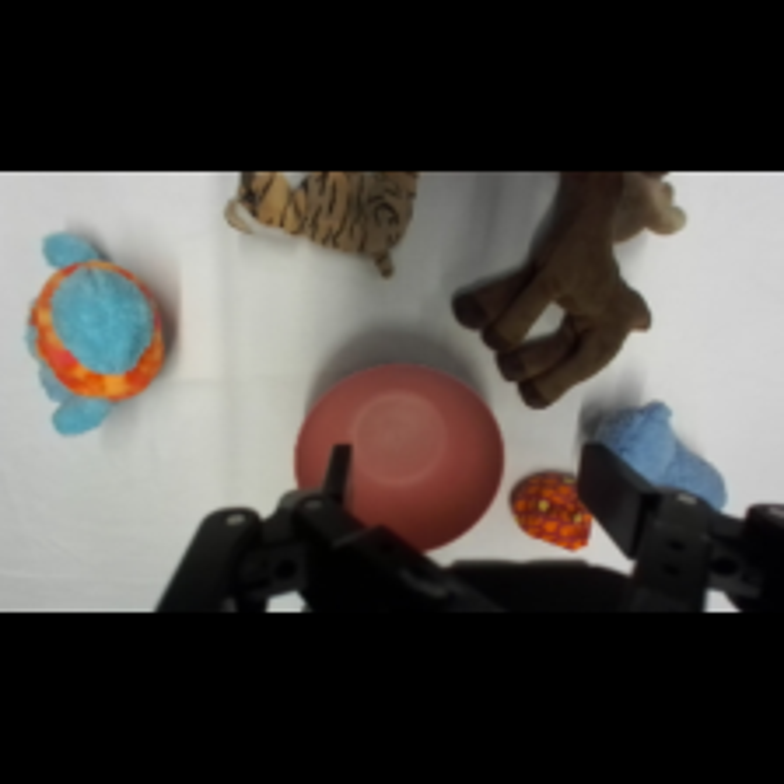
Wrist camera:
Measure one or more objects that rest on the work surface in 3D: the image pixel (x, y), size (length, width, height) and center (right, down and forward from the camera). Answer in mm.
1. blue orange plush turtle: [96, 337]; [157, 102, 89]; [-236, -36, 343] mm
2. brown plush moose: [572, 264]; [171, 126, 67]; [144, -82, 344] mm
3. red bowl: [428, 453]; [169, 158, 56]; [12, 52, 388] mm

